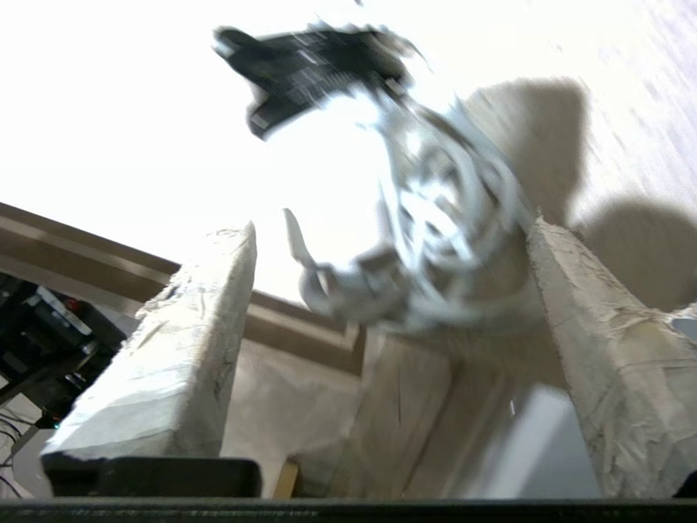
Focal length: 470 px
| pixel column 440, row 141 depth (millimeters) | 140 |
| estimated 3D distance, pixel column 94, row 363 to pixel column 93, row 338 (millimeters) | 61 |
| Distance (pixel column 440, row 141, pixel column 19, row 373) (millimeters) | 1190 |
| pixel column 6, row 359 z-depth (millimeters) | 1008 |
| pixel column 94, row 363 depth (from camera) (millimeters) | 1017 |
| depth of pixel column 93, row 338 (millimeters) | 1001 |
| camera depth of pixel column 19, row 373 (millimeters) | 1020 |
